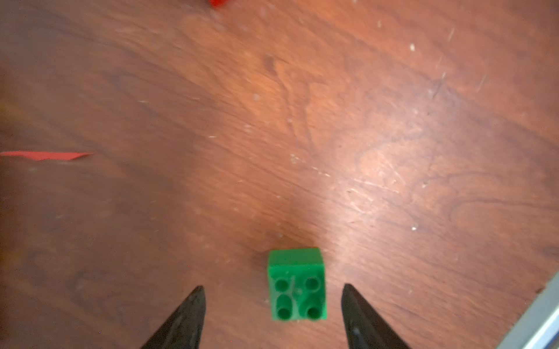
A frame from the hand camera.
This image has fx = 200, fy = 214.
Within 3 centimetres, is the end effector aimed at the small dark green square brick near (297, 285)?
Yes
